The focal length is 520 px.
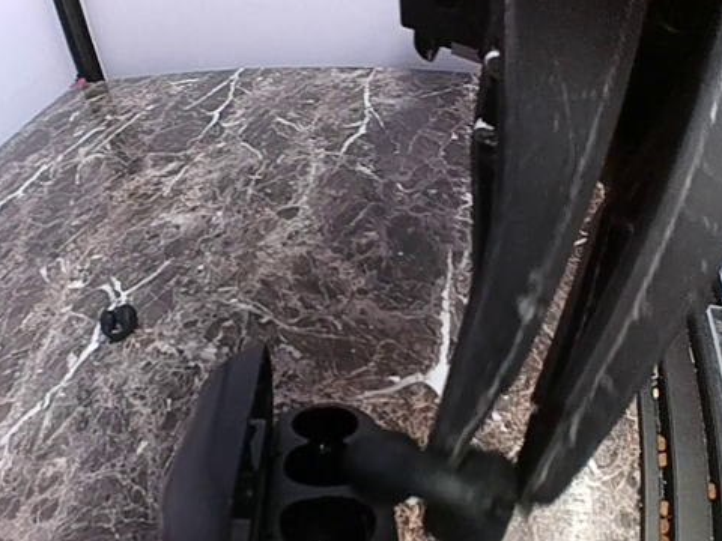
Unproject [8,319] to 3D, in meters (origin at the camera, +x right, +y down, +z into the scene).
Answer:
(-0.263, 0.033, 0.322)

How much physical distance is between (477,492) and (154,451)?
231 mm

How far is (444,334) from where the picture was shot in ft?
0.954

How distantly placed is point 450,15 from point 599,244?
5.8cm

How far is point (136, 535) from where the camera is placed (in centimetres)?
20.9

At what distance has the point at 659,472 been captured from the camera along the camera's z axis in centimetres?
21.9

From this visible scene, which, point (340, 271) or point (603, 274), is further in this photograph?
point (340, 271)

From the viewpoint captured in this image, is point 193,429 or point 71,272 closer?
point 193,429

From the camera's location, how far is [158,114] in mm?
541

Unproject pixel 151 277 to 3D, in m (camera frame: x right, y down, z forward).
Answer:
(-0.147, 0.004, 0.341)

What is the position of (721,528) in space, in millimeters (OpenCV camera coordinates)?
(182, 122, 191)

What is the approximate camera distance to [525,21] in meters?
0.058

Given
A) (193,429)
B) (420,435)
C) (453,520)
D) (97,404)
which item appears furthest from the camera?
(97,404)

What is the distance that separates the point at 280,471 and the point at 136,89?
0.657 metres

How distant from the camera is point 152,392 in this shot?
10.70 inches

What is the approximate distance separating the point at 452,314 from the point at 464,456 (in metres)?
0.241

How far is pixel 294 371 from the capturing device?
27.8cm

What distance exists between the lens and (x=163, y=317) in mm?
312

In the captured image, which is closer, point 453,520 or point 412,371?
point 453,520

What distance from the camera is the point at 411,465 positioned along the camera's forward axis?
0.062 meters

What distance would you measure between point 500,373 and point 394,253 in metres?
0.282

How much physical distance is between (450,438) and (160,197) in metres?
0.406

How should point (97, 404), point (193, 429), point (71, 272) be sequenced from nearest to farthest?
point (193, 429) → point (97, 404) → point (71, 272)
